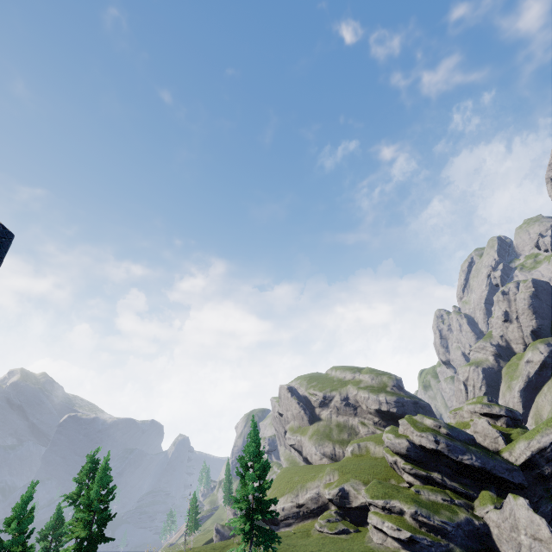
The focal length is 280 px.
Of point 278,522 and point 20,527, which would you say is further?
point 278,522

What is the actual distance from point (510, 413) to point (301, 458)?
52765 millimetres

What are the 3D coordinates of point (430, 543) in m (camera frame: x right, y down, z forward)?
(19.63, 33.96, 35.00)

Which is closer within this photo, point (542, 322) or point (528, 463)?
point (528, 463)

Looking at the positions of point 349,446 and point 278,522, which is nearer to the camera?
point 278,522

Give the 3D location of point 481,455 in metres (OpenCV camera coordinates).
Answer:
(31.09, 27.18, 41.72)

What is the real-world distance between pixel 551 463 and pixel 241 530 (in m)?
45.2

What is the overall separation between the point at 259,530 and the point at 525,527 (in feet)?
110

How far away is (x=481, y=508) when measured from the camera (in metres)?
38.2

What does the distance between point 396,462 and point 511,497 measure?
15045mm

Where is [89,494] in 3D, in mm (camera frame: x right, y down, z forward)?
(-20244, 23704, 29922)

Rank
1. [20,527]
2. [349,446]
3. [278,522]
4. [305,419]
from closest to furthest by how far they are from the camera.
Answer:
[20,527]
[278,522]
[349,446]
[305,419]

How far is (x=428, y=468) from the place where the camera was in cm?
4412

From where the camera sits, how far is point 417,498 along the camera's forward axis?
40.0m

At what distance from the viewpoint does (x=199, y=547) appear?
40906 mm

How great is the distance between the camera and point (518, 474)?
4006 centimetres

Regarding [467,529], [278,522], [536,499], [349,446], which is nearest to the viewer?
[467,529]

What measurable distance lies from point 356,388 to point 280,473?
28.3 m

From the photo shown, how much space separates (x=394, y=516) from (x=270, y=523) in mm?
26473

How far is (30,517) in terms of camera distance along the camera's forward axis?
2373 centimetres

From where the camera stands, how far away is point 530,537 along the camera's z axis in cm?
3266

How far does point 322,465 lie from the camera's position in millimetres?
61906

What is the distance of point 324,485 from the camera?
168 ft
